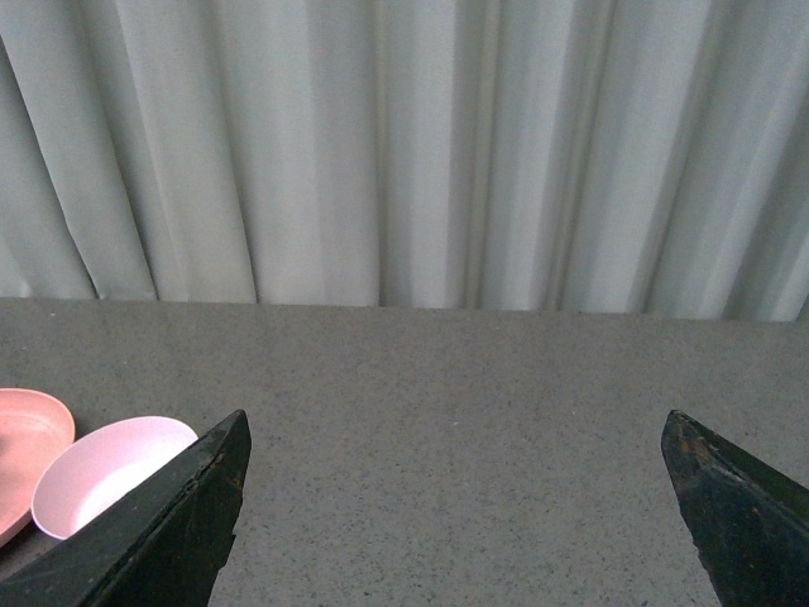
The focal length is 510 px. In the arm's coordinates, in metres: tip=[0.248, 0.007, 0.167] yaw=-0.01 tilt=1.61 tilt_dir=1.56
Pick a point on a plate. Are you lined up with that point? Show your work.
Plate: at (124, 452)
Going straight down, the gripper lands: below the picture
Gap right in the picture ≈ -0.263 m
Gap up in the picture ≈ 0.254 m
Picture right, in the arm's axes = (cos(yaw), sin(yaw)) = (cos(-0.01), sin(-0.01)) = (1.000, -0.010)
Picture up, in the arm's axes = (-sin(yaw), cos(yaw)) = (0.010, 1.000)
Move = gap right × picture right + gap up × picture up = -0.263 × (1.000, -0.010) + 0.254 × (0.010, 1.000) = (-0.260, 0.257) m
New position = tip + move = (0.248, 0.007) + (-0.260, 0.257) = (-0.012, 0.264) m
Distance to move = √((-0.260)² + 0.257²) = 0.366 m
Lined up (within 0.02 m)? 0.366 ≥ 0.02, so no
